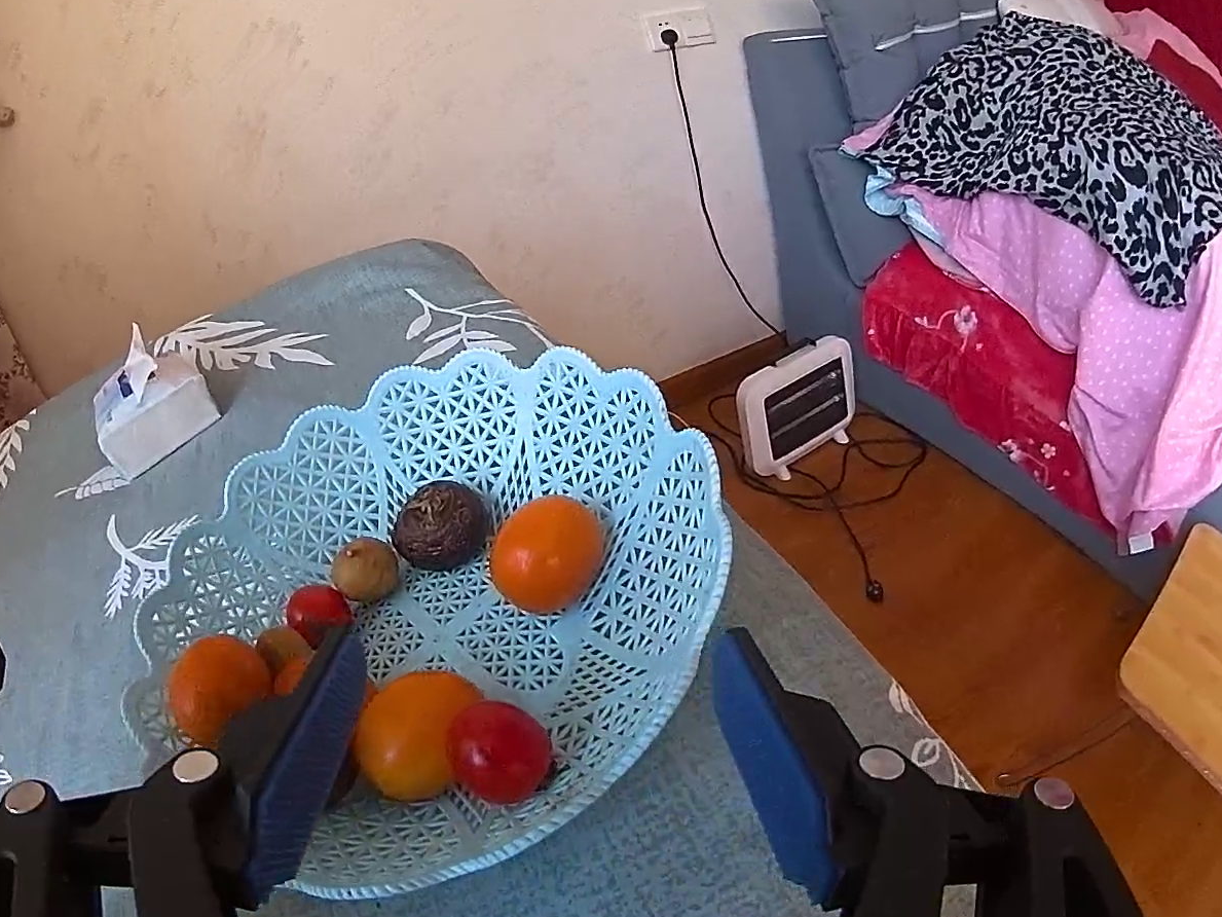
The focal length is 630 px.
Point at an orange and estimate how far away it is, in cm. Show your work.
Location: (548, 550)
Edges: (504, 597), (590, 511)
Size in the image = √((590 - 504)² + (597 - 511)²) = 122 px
True size ≈ 4.1 cm
Distance from the camera = focal length × true size / size in the image = 630 × 4.1 / 122 = 21.2 cm
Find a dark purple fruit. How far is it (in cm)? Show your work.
Location: (439, 532)
Edges: (421, 568), (463, 485)
Size in the image = √((463 - 421)² + (568 - 485)²) = 93 px
True size ≈ 3.7 cm
Distance from the camera = focal length × true size / size in the image = 630 × 3.7 / 93 = 25.1 cm
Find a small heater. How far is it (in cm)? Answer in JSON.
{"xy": [799, 402], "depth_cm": 124.1}
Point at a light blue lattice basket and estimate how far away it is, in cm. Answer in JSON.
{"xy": [604, 670], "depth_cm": 19.6}
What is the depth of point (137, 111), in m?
0.856
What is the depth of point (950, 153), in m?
0.942
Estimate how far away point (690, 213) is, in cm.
135.0
